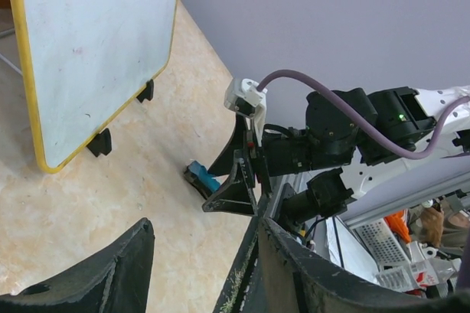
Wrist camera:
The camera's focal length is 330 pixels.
Determine whether the gripper is lined up with the whiteboard seen at (93,42) to a tolerance of 5 cm. Answer yes or no.
no

Going 50 cm along the direction the fingers point: short of the whiteboard seen at (93,42) still? Answer yes or no.
no

